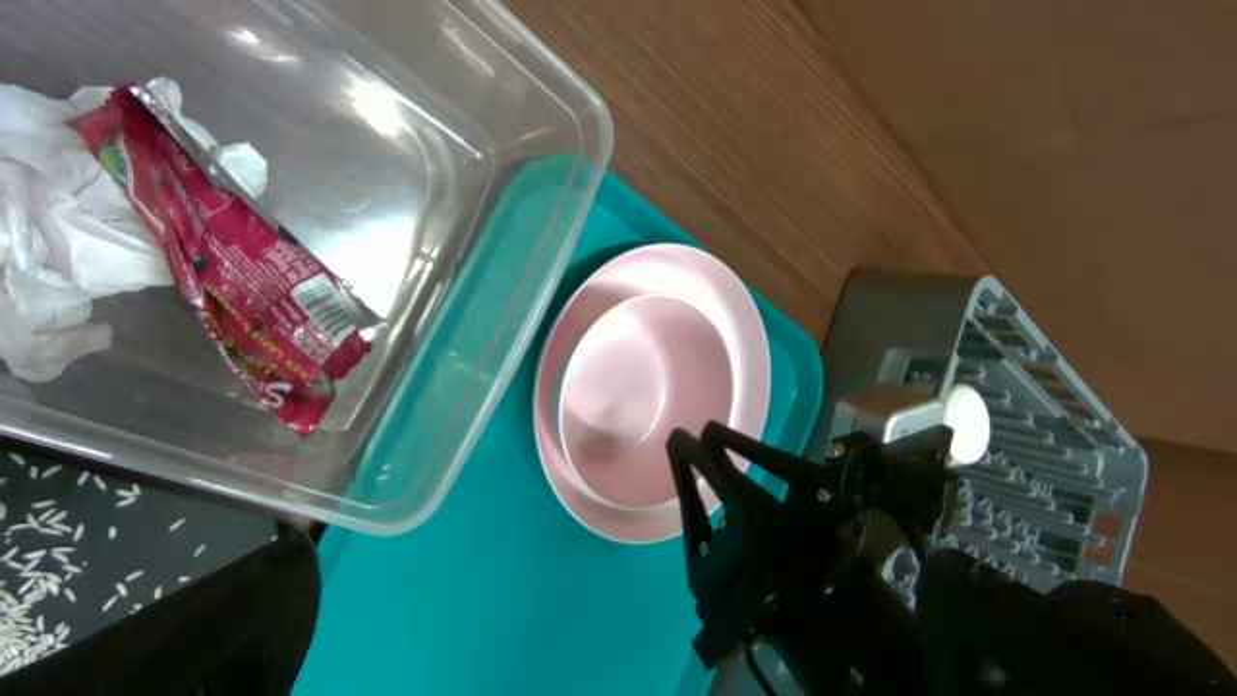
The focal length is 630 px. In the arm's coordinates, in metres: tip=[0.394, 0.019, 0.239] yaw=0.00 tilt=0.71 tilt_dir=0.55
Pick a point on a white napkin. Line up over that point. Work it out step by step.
White napkin: at (80, 248)
Spot straight below the gripper: (323, 383)
Offset right in the picture ≈ -0.077 m
Offset up in the picture ≈ 0.054 m
Picture right, in the arm's axes = (cos(yaw), sin(yaw)) = (cos(0.00), sin(0.00)) = (1.000, 0.000)
Picture up, in the arm's axes = (-sin(yaw), cos(yaw)) = (0.000, 1.000)
Move = offset right × picture right + offset up × picture up = -0.077 × (1.000, 0.000) + 0.054 × (0.000, 1.000) = (-0.077, 0.054) m
New position = tip + move = (0.394, 0.019) + (-0.077, 0.054) = (0.317, 0.073) m
Length of the move = √((-0.077)² + 0.054²) = 0.094 m
Lined up before the move (within 0.02 m)? 0.094 ≥ 0.02, so no
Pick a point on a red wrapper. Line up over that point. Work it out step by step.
Red wrapper: at (277, 306)
Spot straight below the gripper: (323, 383)
Offset right in the picture ≈ -0.016 m
Offset up in the picture ≈ 0.033 m
Picture right, in the arm's axes = (cos(yaw), sin(yaw)) = (cos(0.00), sin(0.00)) = (1.000, 0.000)
Picture up, in the arm's axes = (-sin(yaw), cos(yaw)) = (0.000, 1.000)
Move = offset right × picture right + offset up × picture up = -0.016 × (1.000, 0.000) + 0.033 × (0.000, 1.000) = (-0.016, 0.033) m
New position = tip + move = (0.394, 0.019) + (-0.016, 0.033) = (0.378, 0.052) m
Length of the move = √((-0.016)² + 0.033²) = 0.037 m
Lined up before the move (within 0.02 m)? 0.037 ≥ 0.02, so no
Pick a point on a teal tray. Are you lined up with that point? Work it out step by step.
Teal tray: at (488, 606)
Spot straight below the gripper: (323, 383)
Offset right in the picture ≈ 0.086 m
Offset up in the picture ≈ -0.140 m
Picture right, in the arm's axes = (cos(yaw), sin(yaw)) = (cos(0.00), sin(0.00)) = (1.000, 0.000)
Picture up, in the arm's axes = (-sin(yaw), cos(yaw)) = (0.000, 1.000)
Move = offset right × picture right + offset up × picture up = 0.086 × (1.000, 0.000) + (-0.140) × (0.000, 1.000) = (0.086, -0.140) m
New position = tip + move = (0.394, 0.019) + (0.086, -0.140) = (0.480, -0.121) m
Length of the move = √(0.086² + (-0.140)²) = 0.164 m
Lined up (within 0.02 m)? 0.164 ≥ 0.02, so no
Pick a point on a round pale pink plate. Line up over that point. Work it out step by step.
Round pale pink plate: at (671, 271)
Spot straight below the gripper: (323, 383)
Offset right in the picture ≈ 0.203 m
Offset up in the picture ≈ 0.051 m
Picture right, in the arm's axes = (cos(yaw), sin(yaw)) = (cos(0.00), sin(0.00)) = (1.000, 0.000)
Picture up, in the arm's axes = (-sin(yaw), cos(yaw)) = (0.000, 1.000)
Move = offset right × picture right + offset up × picture up = 0.203 × (1.000, 0.000) + 0.051 × (0.000, 1.000) = (0.203, 0.051) m
New position = tip + move = (0.394, 0.019) + (0.203, 0.051) = (0.597, 0.070) m
Length of the move = √(0.203² + 0.051²) = 0.209 m
Lined up before the move (within 0.02 m)? 0.209 ≥ 0.02, so no
